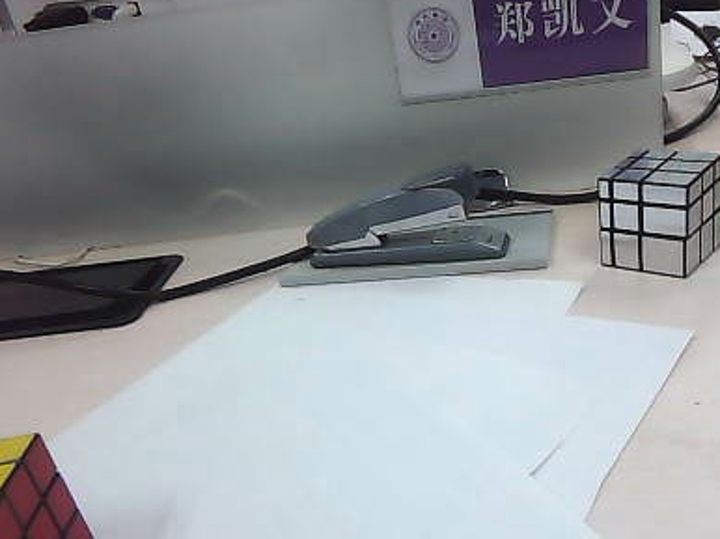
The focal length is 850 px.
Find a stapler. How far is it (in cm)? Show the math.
Position in the image: (415, 224)
Edges: (405, 185), (410, 263)
Size in the image = √((410 - 405)² + (263 - 185)²) = 78 px
Physical size ≈ 5.0 cm
Depth = focal length · physical size / size in the image = 850 · 5.0 / 78 = 54.5 cm
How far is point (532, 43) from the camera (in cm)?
59.3
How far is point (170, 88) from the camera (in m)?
0.620
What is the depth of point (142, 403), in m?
0.456
